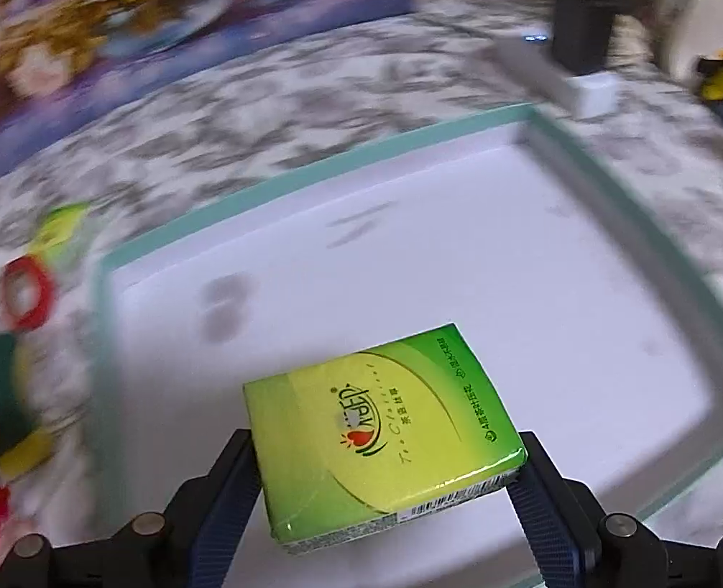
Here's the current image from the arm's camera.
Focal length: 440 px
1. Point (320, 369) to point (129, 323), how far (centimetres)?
18.3 cm.
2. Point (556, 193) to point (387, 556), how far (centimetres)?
22.2 cm.
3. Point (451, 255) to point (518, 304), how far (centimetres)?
4.5 cm.
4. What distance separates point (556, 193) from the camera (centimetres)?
24.9 cm.
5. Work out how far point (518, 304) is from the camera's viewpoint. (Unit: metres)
0.209 m.
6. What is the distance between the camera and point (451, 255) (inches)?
9.1 in.
